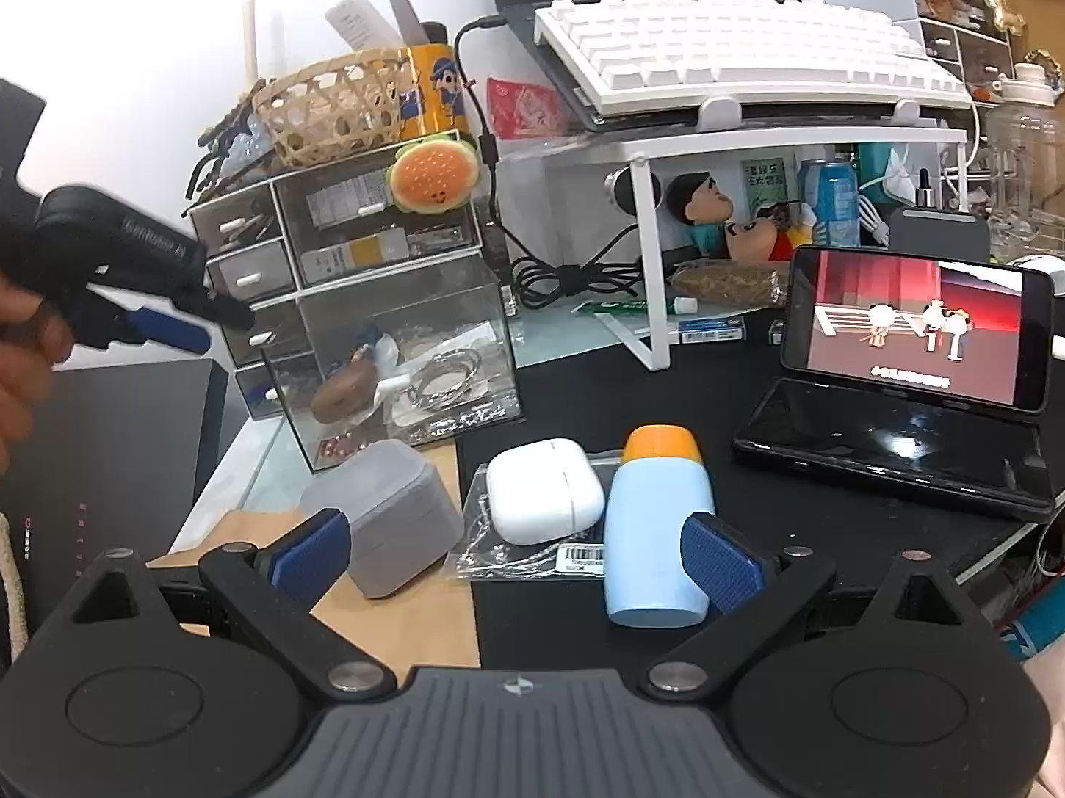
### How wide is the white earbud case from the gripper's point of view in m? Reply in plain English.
It measures about 0.044 meters.

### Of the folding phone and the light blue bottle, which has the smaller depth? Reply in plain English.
The nearer one is the light blue bottle.

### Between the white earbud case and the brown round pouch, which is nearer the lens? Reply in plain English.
That's the white earbud case.

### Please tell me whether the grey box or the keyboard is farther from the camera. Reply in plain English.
The more distant is the keyboard.

